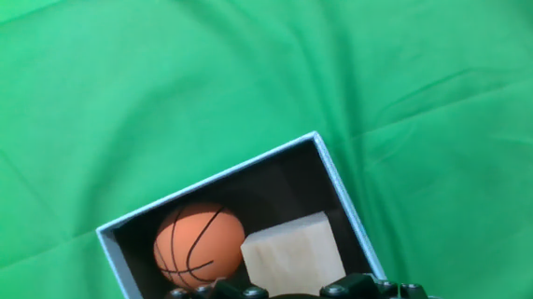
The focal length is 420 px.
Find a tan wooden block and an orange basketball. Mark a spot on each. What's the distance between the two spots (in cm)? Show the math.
Tan wooden block: pixel (291, 255), depth ≈ 26.6 cm
Orange basketball: pixel (200, 238), depth ≈ 26.7 cm
Gap in the image plane ≈ 5.9 cm
Depth gap = 26.7 - 26.6 = 0.1 cm
Total distance = √(gap in the image plane² + depth gap²) = √(5.9² + 0.1²) = 5.9 cm
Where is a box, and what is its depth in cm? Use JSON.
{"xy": [283, 186], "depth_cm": 32.8}
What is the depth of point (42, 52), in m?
0.34
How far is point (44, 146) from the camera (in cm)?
33.2
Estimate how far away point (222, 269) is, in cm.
27.3
